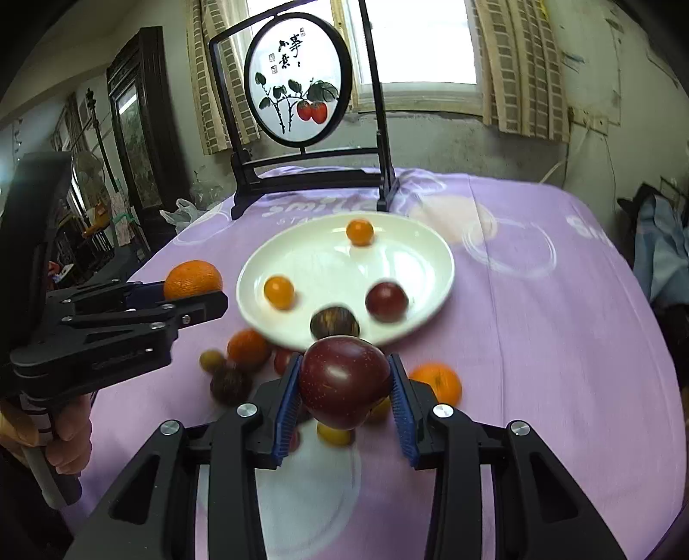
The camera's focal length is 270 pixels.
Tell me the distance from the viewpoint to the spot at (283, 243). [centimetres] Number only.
37.6

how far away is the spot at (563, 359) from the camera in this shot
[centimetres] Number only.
18.7

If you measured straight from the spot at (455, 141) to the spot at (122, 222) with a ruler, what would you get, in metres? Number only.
2.046

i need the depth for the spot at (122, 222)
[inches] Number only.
51.6

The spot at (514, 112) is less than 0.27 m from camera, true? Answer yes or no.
no

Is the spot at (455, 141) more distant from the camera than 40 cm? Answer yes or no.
yes

